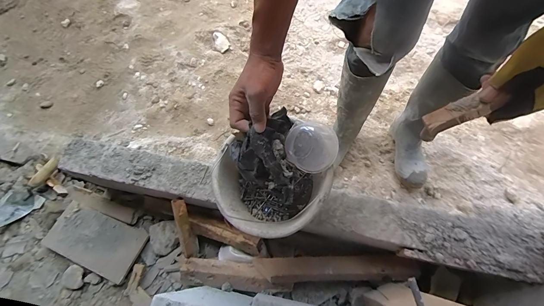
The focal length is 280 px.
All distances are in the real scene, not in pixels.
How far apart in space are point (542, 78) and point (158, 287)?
98.6 cm

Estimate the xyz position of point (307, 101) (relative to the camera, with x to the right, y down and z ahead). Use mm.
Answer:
(144, -206, 1127)

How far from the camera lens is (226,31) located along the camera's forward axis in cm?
126.3

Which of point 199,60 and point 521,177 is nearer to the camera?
point 521,177

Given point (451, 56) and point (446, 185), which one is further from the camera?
point (446, 185)

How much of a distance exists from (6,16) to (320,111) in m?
1.615

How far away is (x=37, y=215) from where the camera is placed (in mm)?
958

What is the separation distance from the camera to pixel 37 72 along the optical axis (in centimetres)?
122.4

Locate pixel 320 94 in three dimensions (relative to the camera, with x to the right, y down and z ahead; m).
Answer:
(0.199, -0.237, 1.146)

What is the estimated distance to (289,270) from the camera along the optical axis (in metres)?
0.753

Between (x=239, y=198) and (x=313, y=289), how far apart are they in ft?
1.336

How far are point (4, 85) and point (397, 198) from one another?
1636 mm

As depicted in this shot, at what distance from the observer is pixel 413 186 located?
36.63 inches

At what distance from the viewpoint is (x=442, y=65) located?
71.9 centimetres

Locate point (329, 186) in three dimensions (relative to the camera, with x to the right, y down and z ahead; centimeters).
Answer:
(11.0, 6.5, 54.6)

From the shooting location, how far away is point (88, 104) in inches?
45.27

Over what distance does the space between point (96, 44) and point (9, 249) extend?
880 millimetres

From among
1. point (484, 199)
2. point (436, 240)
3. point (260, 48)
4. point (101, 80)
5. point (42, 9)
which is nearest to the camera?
point (260, 48)

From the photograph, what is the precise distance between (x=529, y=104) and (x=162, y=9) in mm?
1447

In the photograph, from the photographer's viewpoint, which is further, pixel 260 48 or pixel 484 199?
pixel 484 199

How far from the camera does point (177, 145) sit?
3.414 feet

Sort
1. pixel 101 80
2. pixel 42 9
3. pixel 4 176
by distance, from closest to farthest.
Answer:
pixel 4 176 → pixel 101 80 → pixel 42 9

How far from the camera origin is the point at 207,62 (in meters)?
1.208
